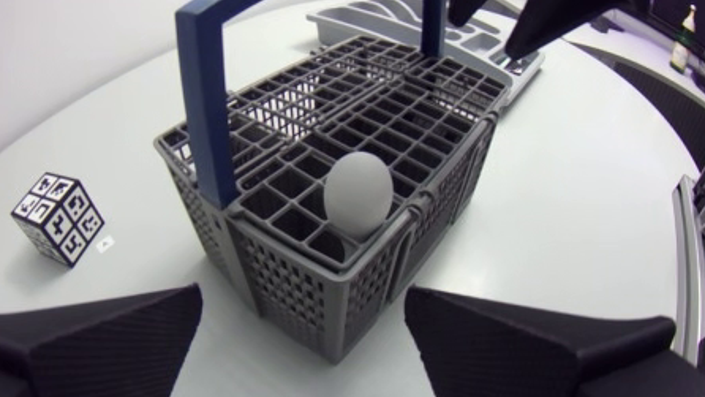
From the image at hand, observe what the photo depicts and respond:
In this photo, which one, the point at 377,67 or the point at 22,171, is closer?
the point at 377,67

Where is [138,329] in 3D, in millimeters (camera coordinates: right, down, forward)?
(-43, 27, 60)

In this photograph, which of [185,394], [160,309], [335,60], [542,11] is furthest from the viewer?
[335,60]

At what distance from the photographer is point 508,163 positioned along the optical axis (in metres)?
0.379

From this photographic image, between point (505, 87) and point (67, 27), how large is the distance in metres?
0.637

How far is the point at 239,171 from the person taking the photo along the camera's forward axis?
16.6cm

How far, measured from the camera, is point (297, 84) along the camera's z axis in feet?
0.788

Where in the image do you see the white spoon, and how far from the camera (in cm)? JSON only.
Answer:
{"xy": [359, 196], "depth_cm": 13.4}

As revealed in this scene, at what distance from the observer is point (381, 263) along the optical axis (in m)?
0.180

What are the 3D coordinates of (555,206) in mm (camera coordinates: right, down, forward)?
(216, 7, 336)

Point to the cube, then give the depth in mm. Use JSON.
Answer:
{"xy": [62, 217], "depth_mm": 233}

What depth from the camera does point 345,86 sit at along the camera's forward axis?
9.32 inches

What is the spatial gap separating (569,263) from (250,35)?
25.38 inches

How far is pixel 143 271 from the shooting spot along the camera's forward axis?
259 mm

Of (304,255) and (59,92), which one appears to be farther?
(59,92)

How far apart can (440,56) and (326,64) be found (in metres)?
0.095

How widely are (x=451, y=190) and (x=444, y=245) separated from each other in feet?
0.264

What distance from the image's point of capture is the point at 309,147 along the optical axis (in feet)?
0.599

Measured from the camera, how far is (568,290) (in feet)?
0.873
